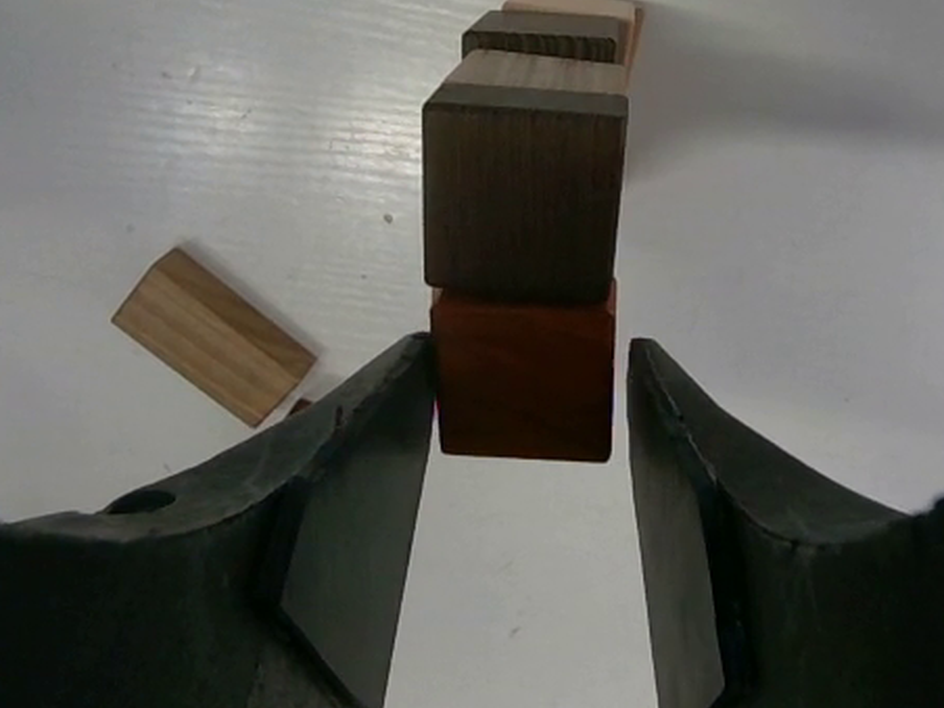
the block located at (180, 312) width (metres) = 0.032
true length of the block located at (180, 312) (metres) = 0.059
